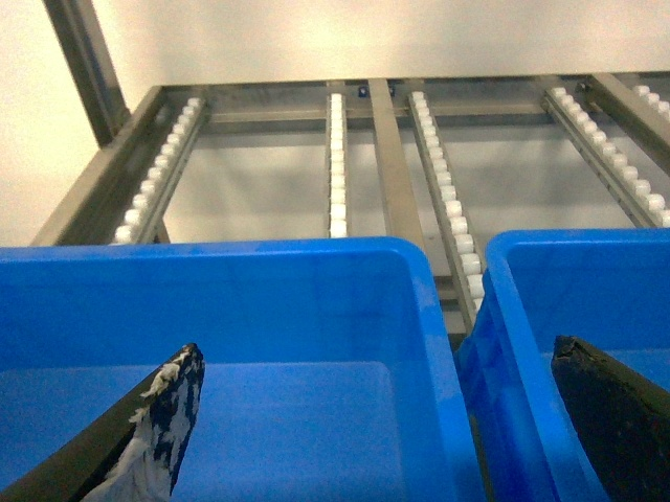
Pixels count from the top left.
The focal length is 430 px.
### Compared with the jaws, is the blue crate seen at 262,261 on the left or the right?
left

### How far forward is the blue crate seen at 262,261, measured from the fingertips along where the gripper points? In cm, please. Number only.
19.8

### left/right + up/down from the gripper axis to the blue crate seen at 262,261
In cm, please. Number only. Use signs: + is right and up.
[-6.9, -9.0]

